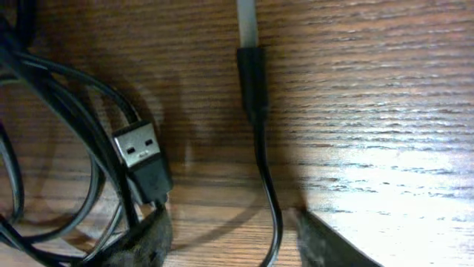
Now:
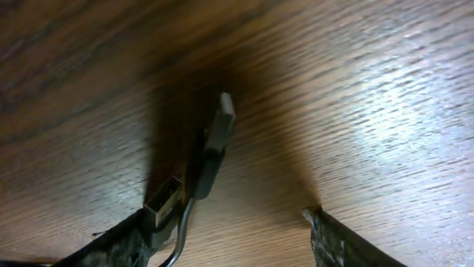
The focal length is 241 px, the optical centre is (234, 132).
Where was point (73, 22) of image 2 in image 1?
out of view
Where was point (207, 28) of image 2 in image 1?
out of view
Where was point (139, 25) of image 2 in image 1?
out of view
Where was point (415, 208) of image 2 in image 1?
out of view
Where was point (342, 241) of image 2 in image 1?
on the gripper
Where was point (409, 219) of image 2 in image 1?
out of view
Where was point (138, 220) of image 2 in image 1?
on the gripper
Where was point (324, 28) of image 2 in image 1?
out of view
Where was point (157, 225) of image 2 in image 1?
on the gripper
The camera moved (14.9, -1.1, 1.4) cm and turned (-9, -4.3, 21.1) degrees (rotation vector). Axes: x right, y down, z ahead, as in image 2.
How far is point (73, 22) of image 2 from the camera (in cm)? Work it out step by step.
In image 1: out of view, so can't triangulate
Depth by eye ≈ 5.4 cm
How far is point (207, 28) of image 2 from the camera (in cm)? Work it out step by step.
In image 1: out of view, so can't triangulate
Depth by eye ≈ 5.4 cm
